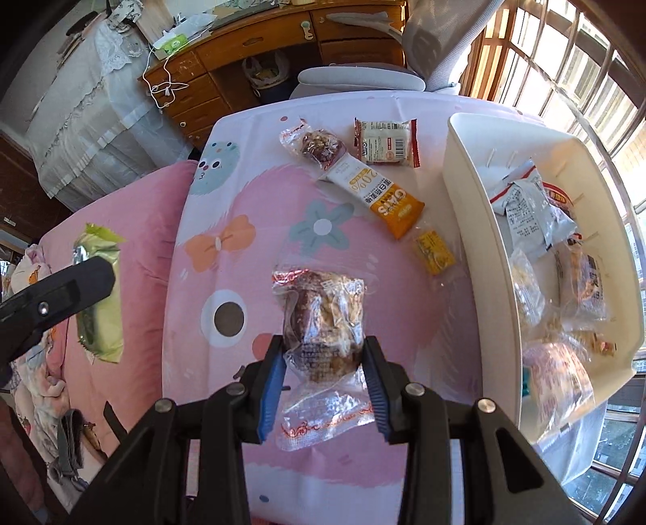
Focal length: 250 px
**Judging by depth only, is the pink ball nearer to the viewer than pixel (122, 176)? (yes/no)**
Not in frame

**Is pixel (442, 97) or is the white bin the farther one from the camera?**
Pixel (442, 97)

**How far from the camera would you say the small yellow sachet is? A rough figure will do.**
23 cm

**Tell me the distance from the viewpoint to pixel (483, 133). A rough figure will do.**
21 cm

